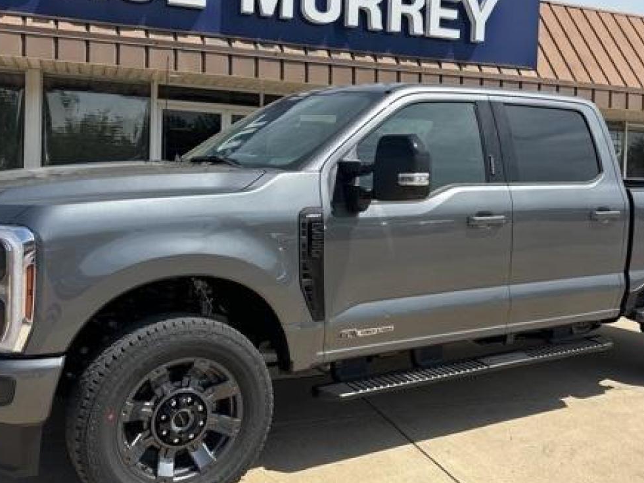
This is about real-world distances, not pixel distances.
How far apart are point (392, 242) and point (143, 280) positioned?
1280 millimetres

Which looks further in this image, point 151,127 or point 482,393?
point 151,127

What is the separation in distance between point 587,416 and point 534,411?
33 cm

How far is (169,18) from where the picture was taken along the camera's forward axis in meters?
8.89

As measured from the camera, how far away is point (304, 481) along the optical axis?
3.81 metres

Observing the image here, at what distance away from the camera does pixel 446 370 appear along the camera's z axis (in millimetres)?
4219

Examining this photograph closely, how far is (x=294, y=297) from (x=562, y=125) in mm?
2344

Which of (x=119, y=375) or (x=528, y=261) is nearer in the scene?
(x=119, y=375)

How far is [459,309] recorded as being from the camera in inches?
163

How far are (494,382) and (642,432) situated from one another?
3.93 feet

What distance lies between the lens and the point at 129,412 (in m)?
3.28

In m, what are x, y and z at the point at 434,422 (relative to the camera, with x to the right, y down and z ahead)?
(0.69, 1.11, 4.65)

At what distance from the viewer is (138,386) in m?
3.28

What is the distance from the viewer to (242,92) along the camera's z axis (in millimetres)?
10656

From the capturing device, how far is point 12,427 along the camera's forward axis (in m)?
3.14

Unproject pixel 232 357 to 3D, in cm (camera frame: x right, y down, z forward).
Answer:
(-40, 52, 344)

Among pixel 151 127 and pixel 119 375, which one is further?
pixel 151 127

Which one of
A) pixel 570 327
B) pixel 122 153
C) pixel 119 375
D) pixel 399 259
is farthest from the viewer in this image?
pixel 122 153

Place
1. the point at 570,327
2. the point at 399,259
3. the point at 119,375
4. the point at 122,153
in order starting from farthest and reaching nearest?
the point at 122,153 > the point at 570,327 > the point at 399,259 > the point at 119,375

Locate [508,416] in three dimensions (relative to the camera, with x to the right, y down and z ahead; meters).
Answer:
(1.18, 1.11, 4.75)

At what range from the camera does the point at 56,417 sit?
452 cm

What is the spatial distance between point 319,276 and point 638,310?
2.66m

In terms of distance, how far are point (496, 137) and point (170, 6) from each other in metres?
5.70
